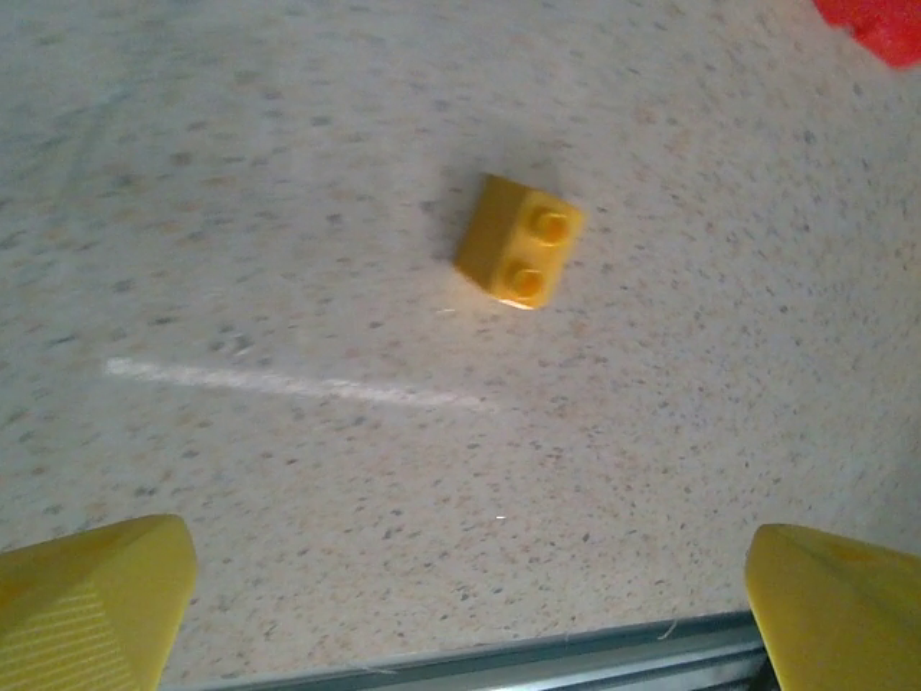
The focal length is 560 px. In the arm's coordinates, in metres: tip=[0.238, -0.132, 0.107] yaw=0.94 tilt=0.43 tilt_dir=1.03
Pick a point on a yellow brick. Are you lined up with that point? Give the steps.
Yellow brick: at (520, 242)
Spot straight below the gripper: (339, 334)
Error right in the picture: about 0.046 m
Error up in the picture: about 0.031 m
Picture right, in the arm's axes = (cos(yaw), sin(yaw)) = (cos(0.94), sin(0.94)) = (0.590, 0.808)
Picture up, in the arm's axes = (-sin(yaw), cos(yaw)) = (-0.808, 0.590)
Move = error right * picture right + error up * picture up = 0.046 * (0.590, 0.808) + 0.031 * (-0.808, 0.590) = (0.002, 0.055) m
Target = tip + move = (0.238, -0.132) + (0.002, 0.055) = (0.240, -0.077) m
Length of the move = sqrt(0.002^2 + 0.055^2) = 0.055 m
Lined up (within 0.02 m)? 0.055 >= 0.02, so no
